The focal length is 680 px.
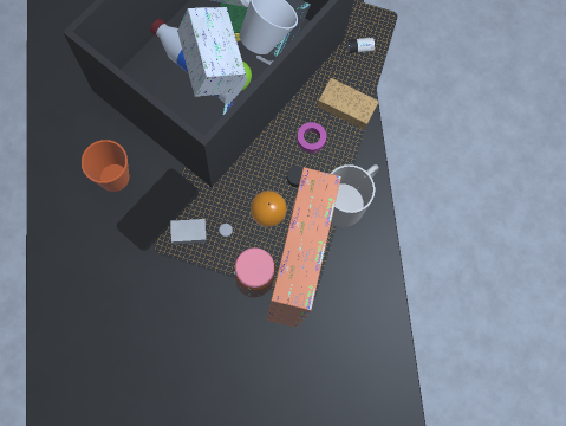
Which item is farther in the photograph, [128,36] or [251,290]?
[128,36]

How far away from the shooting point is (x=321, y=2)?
126.7cm

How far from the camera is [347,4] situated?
1.19 metres

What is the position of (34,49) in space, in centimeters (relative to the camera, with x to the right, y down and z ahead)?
(-48.2, -31.8, 131.4)

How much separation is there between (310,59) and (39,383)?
2.419ft

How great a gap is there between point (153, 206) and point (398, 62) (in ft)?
4.57

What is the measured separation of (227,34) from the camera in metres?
1.13

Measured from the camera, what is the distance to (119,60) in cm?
128.0

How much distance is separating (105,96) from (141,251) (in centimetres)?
29.5

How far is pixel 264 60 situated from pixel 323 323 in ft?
1.70

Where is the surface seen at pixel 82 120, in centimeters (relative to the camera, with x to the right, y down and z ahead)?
(-38.0, -17.6, 128.1)

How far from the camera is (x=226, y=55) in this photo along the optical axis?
112.0 centimetres

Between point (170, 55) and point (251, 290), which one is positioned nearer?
point (251, 290)

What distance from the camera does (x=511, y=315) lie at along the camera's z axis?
2152mm

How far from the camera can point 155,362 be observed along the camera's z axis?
3.855 feet

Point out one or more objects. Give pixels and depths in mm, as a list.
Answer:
- cup (261,30): 1129 mm
- box (304,247): 967 mm

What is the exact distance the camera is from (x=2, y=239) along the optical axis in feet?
6.99

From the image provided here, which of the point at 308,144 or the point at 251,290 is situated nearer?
the point at 251,290
